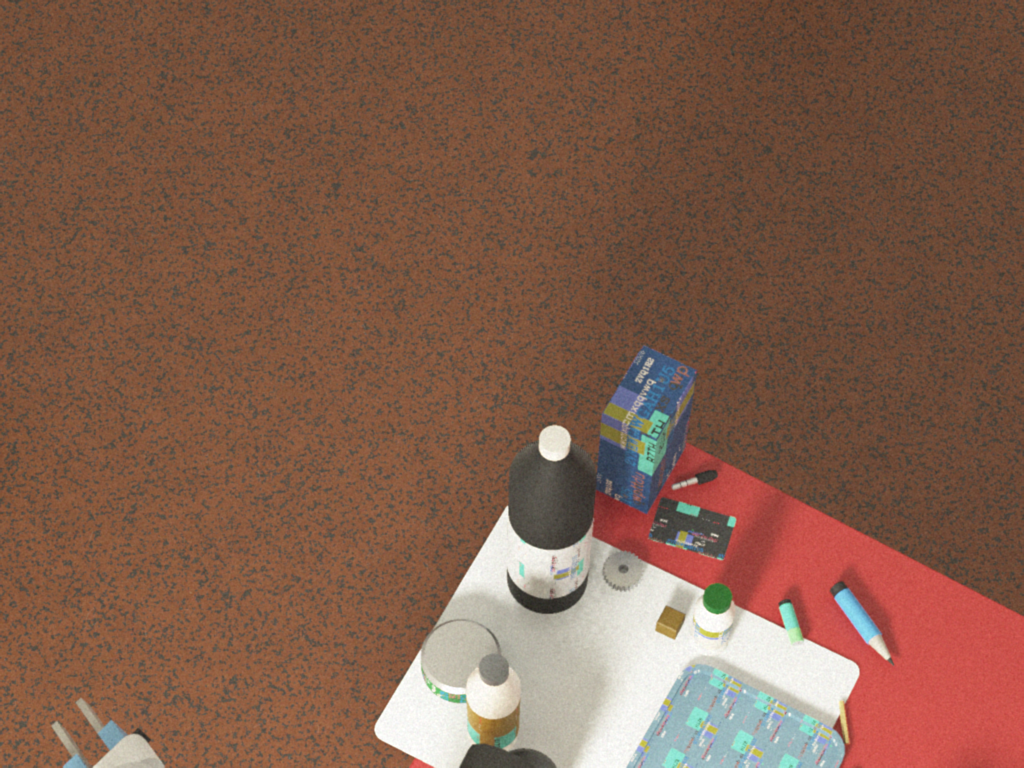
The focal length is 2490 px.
> Tell me which of the bottle at pixel (x=550, y=522) and the surface at (x=654, y=341) is more distant from the lens.
1: the bottle at pixel (x=550, y=522)
2: the surface at (x=654, y=341)
2
> I'm trying to tell which is farther from the camera, the card at pixel (x=692, y=528) or the surface at (x=955, y=336).
1: the surface at (x=955, y=336)
2: the card at pixel (x=692, y=528)
1
> Estimate how far from the lens the plug at pixel (x=697, y=479) is.
1: 1.79 m
2: 2.74 m
2
> I'd like the distance from the camera to the surface at (x=714, y=755).
1: 1.37 m
2: 4.84 m
3: 0.73 m
4: 2.58 m
4
> Which would the camera see as farther away: the surface at (x=953, y=429) or the surface at (x=826, y=743)?
1: the surface at (x=953, y=429)
2: the surface at (x=826, y=743)
1
> Compute the depth of the surface at (x=700, y=409) in camera coordinates.
1: 1.71 m
2: 3.57 m
3: 0.82 m
4: 0.39 m
2
> Tell me the distance between the card at pixel (x=692, y=528) and the bottle at pixel (x=550, y=522).
1: 0.17 m
2: 0.83 m
3: 0.29 m
4: 0.49 m
3
> Determine whether the surface at (x=456, y=41) is located at a distance greater than 3 m from the camera.
1: Yes
2: No
1
